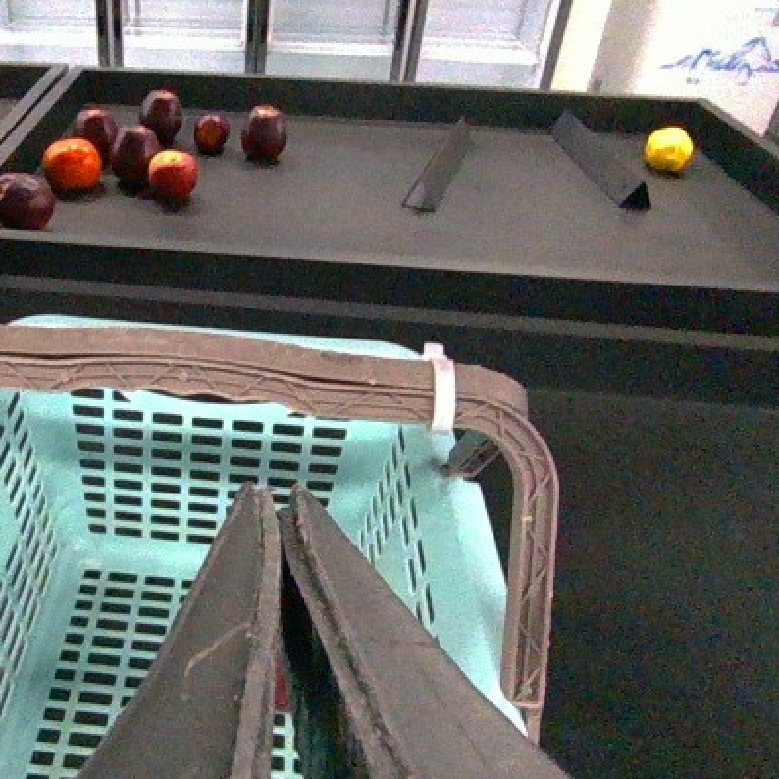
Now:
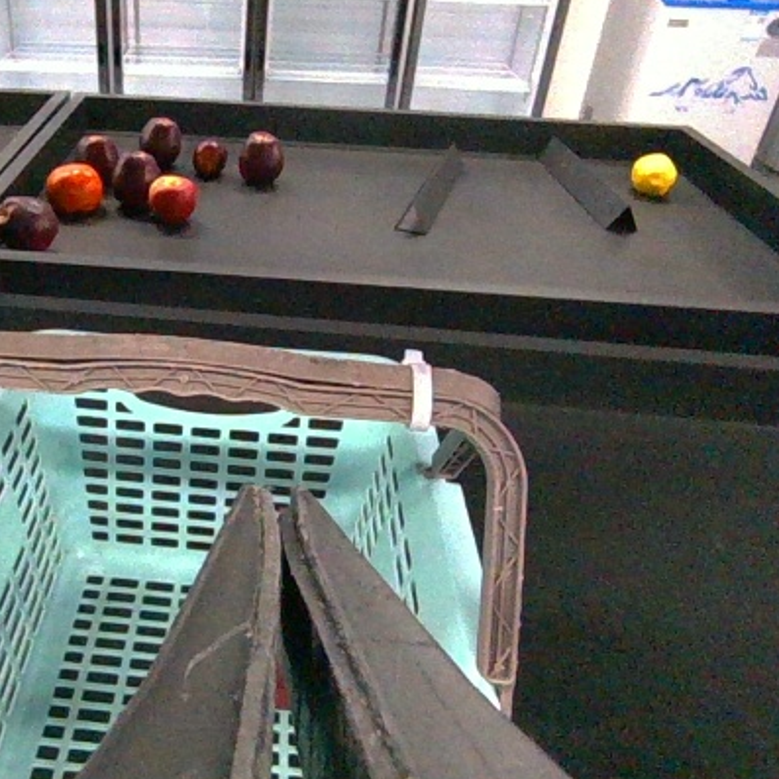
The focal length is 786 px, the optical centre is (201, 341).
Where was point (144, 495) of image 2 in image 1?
[143, 487]
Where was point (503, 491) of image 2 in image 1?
[532, 499]
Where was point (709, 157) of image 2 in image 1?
[725, 131]
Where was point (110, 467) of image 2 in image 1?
[108, 459]
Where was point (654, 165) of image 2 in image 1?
[669, 139]
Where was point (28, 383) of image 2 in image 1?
[13, 381]
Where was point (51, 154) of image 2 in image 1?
[49, 128]
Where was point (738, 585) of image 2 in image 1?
[761, 579]
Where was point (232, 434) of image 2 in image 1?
[235, 424]
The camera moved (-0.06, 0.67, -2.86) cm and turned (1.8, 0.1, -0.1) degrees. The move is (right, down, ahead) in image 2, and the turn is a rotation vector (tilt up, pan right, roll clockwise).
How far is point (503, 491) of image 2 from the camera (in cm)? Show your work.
Same point in image 1: (532, 499)
Lens distortion: small
Without the rotation = (532, 499) rotated by (-1.8, -0.1, 0.1) degrees = (532, 525)
Parallax in y = 525 - 491 = 34 px
Pixels from centre = 525 - 341 = 184 px
Depth = (focal length × move down - pixels from centre × move ahead) / parallax = (786 × 0.67 - 184 × (-2.86)) / 34 = (526.62 - (-526.24)) / 34 = 1052.86 / 34 = 31.0 cm
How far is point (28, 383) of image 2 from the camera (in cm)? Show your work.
Same point in image 1: (13, 381)
Lens distortion: small
Without the rotation = (13, 381) rotated by (-1.8, -0.1, 0.1) degrees = (11, 405)
Parallax in y = 405 - 383 = 22 px
Pixels from centre = 405 - 341 = 64 px
Depth = (focal length × move down - pixels from centre × move ahead) / parallax = (786 × 0.67 - 64 × (-2.86)) / 22 = (526.62 - (-183.04)) / 22 = 709.66 / 22 = 32.3 cm
